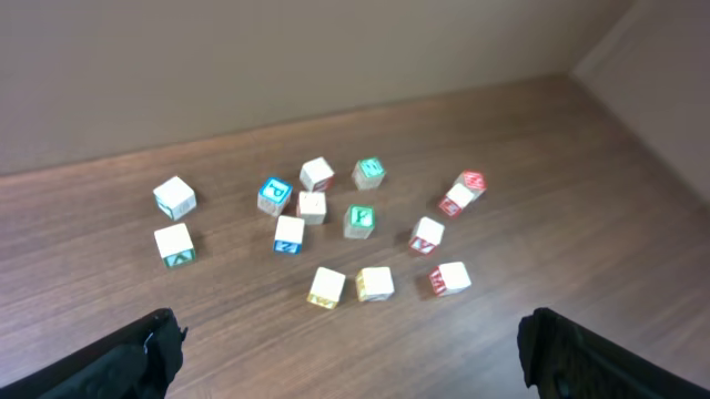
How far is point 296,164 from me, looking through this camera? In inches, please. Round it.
19 in.
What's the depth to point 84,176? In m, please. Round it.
0.41 m.
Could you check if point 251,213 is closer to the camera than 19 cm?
No.
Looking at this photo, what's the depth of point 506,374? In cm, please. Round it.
40 cm.
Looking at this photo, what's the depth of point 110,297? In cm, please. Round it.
35 cm.
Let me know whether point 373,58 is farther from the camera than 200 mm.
Yes.
